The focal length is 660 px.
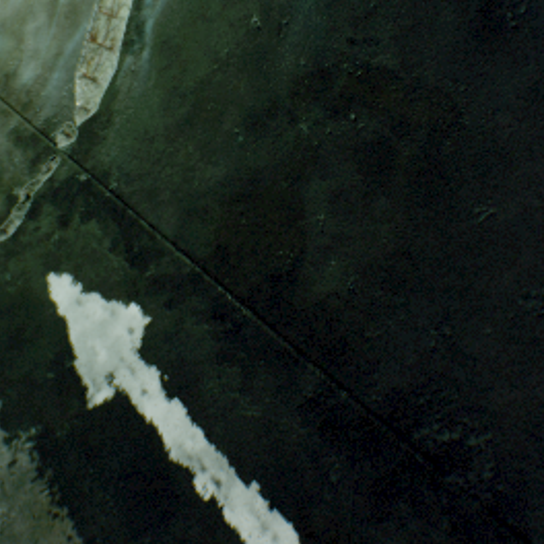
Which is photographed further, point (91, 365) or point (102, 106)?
point (102, 106)

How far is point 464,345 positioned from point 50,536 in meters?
1.56

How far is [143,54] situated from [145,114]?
0.31 metres

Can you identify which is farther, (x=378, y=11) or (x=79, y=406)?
(x=79, y=406)

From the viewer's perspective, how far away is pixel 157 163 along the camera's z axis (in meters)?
2.86

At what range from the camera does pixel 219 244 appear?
2.52 meters

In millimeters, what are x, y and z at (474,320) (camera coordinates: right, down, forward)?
(537, 110, 1824)

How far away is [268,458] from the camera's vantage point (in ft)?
7.04

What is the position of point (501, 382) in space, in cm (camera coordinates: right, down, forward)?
(58, 26, 177)

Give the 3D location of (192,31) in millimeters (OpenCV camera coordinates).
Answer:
(-347, -1045, 2713)

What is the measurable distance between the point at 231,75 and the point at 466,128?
1091mm

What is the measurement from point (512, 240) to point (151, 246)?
1.51 meters

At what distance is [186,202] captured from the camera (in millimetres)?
2684

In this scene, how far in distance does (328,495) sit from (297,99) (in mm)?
1239

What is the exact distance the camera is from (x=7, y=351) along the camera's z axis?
3.01 meters

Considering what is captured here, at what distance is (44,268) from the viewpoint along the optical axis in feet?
10.2

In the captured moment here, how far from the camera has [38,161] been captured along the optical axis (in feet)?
11.5

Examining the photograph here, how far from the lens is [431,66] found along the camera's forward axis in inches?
73.0

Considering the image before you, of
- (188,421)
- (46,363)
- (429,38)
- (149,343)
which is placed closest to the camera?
(429,38)

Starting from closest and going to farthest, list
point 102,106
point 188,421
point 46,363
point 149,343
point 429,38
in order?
1. point 429,38
2. point 188,421
3. point 149,343
4. point 46,363
5. point 102,106

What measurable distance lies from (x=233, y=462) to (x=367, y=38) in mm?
1388

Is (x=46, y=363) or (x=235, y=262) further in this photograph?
(x=46, y=363)

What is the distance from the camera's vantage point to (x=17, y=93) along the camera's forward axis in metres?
3.83
